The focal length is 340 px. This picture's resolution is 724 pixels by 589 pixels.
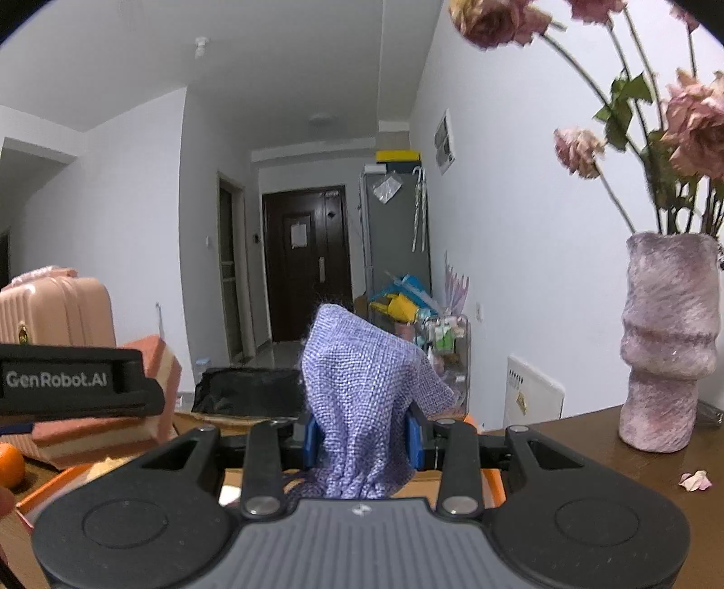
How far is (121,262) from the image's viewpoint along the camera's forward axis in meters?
2.294

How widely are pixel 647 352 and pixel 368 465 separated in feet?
1.098

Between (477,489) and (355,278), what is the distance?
4623 mm

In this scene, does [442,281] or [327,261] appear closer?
[442,281]

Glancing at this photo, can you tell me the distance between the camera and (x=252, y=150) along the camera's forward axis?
3960 millimetres

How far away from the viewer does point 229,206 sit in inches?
141.03

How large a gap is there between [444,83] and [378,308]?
1.741 metres

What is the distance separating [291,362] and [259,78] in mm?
3006

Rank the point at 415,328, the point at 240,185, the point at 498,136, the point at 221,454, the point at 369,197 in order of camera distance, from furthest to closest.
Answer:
the point at 240,185 → the point at 369,197 → the point at 415,328 → the point at 498,136 → the point at 221,454

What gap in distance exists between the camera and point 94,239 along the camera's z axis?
2.244 m

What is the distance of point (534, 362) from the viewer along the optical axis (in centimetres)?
106.0

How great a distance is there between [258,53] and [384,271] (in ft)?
7.028

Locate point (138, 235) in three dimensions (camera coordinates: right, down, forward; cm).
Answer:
(-186.1, -75.9, 226.6)

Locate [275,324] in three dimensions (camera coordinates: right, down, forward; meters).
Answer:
(-1.256, -0.035, 4.714)

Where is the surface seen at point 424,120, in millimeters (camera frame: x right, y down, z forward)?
(500, -1680, 2346)

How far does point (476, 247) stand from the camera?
1613mm

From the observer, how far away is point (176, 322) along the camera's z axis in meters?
2.404

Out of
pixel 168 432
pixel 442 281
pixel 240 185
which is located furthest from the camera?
pixel 240 185

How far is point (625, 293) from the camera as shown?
575 mm

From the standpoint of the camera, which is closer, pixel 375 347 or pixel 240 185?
pixel 375 347

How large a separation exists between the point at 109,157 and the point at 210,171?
106.2 cm

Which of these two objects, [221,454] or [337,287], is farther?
[337,287]

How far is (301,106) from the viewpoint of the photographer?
2935 mm
